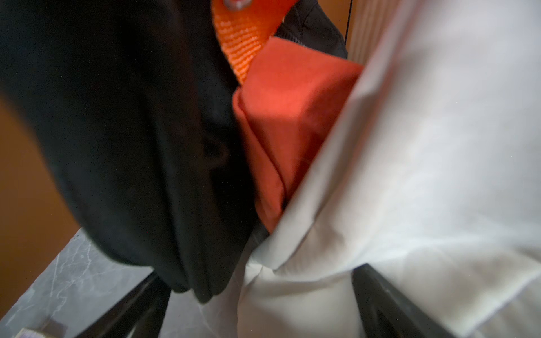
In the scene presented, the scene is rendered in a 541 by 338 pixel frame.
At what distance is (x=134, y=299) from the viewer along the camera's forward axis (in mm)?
68

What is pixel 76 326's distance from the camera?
0.512 feet

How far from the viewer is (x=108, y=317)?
6.1cm

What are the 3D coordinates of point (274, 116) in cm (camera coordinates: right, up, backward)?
(0.4, 1.8, -7.5)

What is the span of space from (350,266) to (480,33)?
0.081 meters

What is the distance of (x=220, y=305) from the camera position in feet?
0.495

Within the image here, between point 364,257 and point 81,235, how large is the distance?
0.285 m

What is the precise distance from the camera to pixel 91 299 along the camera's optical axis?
6.61 inches

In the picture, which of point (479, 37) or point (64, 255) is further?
point (64, 255)

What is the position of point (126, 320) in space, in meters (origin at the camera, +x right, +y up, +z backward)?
(-0.045, -0.048, -0.062)

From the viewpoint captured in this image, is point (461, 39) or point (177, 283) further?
point (177, 283)

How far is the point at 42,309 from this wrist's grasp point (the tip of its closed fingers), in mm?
220

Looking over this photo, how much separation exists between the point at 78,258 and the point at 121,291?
0.239 ft

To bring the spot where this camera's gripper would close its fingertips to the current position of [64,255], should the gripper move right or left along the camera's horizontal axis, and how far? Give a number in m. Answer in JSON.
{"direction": "left", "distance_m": 0.213}

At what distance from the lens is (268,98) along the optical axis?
75 mm

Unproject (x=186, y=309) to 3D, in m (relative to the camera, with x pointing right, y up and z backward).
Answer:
(-0.064, -0.110, -0.154)

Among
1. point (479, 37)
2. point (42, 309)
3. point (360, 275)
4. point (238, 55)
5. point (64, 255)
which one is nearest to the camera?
point (479, 37)

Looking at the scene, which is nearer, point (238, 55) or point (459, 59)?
point (459, 59)

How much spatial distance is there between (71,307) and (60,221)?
0.388ft

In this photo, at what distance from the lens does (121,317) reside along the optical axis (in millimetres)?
61

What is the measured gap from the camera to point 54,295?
0.174 metres

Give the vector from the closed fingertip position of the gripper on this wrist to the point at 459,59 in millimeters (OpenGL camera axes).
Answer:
(46, 74, 51)

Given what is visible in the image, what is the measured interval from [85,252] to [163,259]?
0.689 ft

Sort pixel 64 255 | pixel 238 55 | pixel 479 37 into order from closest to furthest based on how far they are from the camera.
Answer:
pixel 479 37
pixel 238 55
pixel 64 255

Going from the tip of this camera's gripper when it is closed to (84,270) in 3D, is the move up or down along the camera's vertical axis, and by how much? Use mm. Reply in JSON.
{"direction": "down", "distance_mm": 47}

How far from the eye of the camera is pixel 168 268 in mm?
70

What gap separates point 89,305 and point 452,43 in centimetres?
27.0
